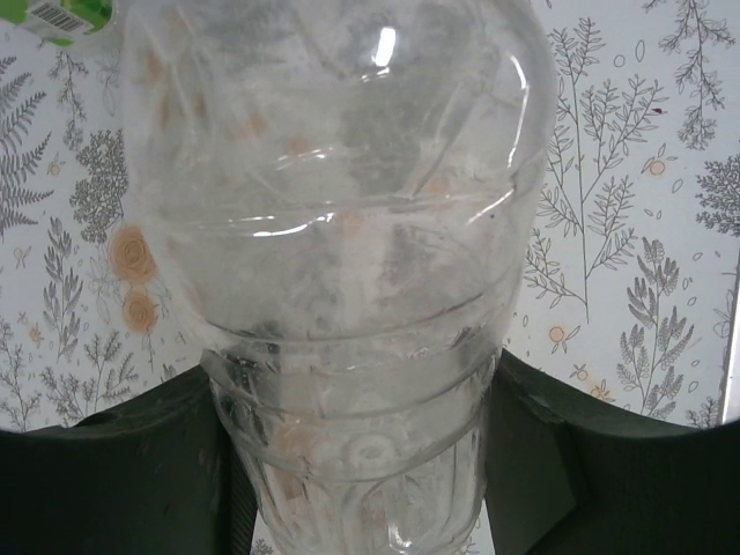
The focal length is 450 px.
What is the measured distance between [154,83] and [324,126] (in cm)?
12.7

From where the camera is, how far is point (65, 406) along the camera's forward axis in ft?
1.145

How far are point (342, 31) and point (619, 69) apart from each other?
163 millimetres

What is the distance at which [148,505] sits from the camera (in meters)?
0.067

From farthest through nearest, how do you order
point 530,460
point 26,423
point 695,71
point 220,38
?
point 26,423
point 220,38
point 695,71
point 530,460

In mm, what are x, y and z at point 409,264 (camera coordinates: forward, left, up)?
(282, -27, 9)

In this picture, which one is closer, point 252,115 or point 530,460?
point 530,460

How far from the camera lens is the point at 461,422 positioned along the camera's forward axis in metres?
0.124

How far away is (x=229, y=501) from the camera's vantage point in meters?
0.101

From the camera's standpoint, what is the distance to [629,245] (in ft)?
0.834

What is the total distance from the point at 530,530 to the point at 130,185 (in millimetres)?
332

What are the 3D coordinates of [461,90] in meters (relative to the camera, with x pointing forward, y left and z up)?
(0.267, -0.057, 0.111)

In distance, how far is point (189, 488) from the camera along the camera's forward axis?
8.0 centimetres

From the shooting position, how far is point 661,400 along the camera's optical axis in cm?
25.6

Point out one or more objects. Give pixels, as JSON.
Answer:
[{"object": "barcode", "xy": [64, 13]}, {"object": "plain clear bottle", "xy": [348, 231]}]

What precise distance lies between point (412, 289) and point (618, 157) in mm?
139

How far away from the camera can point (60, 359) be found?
0.347 meters

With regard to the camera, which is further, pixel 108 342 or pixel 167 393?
pixel 108 342
